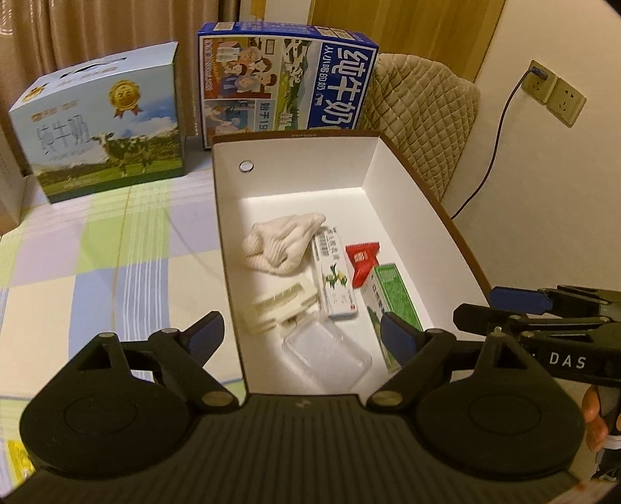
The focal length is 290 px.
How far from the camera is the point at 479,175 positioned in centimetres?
69.8

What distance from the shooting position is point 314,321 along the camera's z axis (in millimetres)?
324

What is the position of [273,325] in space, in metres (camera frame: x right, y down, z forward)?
(-0.033, 0.086, 0.307)

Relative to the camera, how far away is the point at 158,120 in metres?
0.349

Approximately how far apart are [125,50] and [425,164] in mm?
1292

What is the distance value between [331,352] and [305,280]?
3.48 inches

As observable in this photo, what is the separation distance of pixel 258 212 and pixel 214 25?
1.044ft

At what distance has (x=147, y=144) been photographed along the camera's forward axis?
372 millimetres

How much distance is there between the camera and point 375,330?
0.326 meters

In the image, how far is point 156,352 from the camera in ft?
0.258

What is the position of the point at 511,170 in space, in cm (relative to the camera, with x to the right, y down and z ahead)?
(53.6, -19.7, 59.1)

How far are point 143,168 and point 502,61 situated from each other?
0.854m

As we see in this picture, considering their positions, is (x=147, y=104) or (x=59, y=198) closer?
(x=147, y=104)

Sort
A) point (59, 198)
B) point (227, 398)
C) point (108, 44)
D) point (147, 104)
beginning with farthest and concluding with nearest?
point (108, 44) > point (59, 198) > point (147, 104) > point (227, 398)

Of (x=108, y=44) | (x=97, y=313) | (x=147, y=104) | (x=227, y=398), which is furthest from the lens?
(x=108, y=44)

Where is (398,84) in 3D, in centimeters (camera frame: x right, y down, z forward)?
(19.8, -33.9, 51.5)

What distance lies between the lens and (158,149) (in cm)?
38.8

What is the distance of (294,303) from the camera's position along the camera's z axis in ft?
1.022

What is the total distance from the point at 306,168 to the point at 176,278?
23.9 centimetres

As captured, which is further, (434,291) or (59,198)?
(59,198)

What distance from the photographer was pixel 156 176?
42.5 cm

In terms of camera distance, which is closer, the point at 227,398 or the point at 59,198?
the point at 227,398

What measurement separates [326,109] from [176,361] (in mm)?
477
